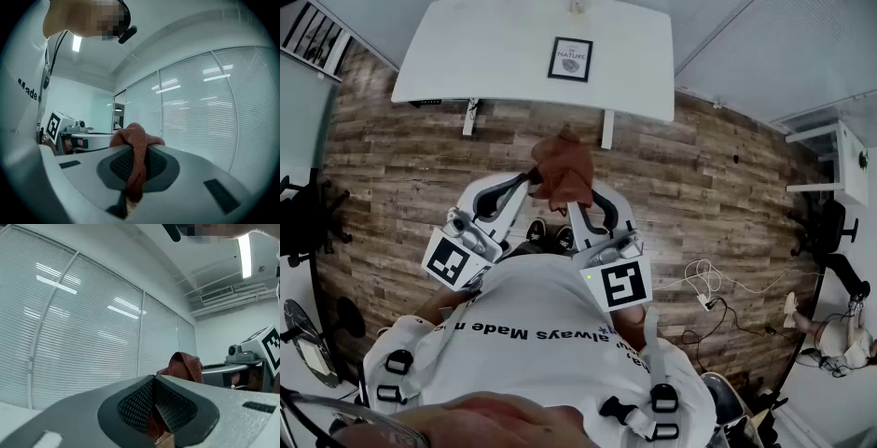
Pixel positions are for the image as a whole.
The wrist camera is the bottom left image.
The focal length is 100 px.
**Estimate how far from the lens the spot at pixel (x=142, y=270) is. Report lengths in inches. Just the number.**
63.3

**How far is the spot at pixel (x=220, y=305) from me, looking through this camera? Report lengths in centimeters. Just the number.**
224.5

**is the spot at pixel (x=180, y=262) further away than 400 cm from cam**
No.

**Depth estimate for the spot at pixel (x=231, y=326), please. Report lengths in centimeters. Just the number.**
230.5

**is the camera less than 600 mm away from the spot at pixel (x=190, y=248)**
No.

